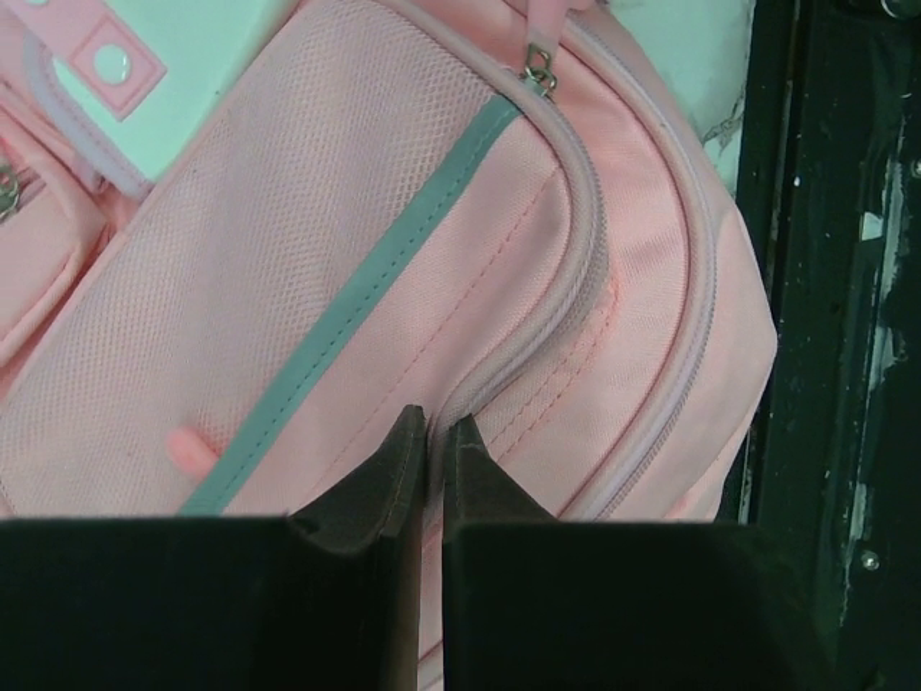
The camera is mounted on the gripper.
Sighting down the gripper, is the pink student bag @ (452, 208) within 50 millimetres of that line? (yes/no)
yes
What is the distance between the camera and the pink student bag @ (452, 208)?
158 millimetres
